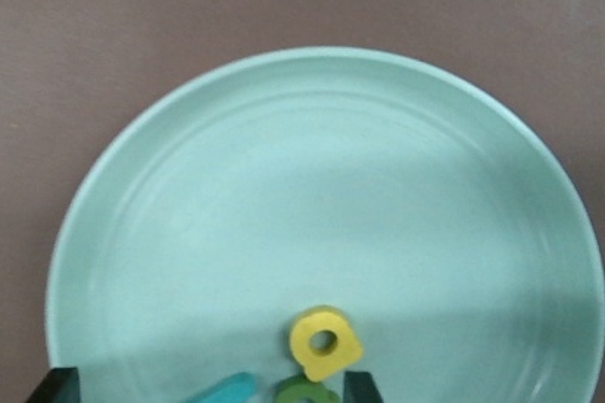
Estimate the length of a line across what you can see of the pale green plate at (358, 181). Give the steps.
True size ≈ 19.2 cm
Opposite edges: (63, 364), (581, 205)
Size in the image = √((581 − 63)² + (364 − 205)²) = 542 px
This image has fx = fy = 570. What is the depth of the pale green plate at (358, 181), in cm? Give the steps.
Distance = focal length × true size ÷ size in the image = 570 × 19.2 ÷ 542 = 20.2 cm
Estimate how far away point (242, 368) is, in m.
0.226
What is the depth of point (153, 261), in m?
0.218
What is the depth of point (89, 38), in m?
0.219
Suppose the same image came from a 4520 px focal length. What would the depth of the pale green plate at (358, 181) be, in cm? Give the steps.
Distance = focal length × true size ÷ size in the image = 4520 × 19.2 ÷ 542 = 160.1 cm
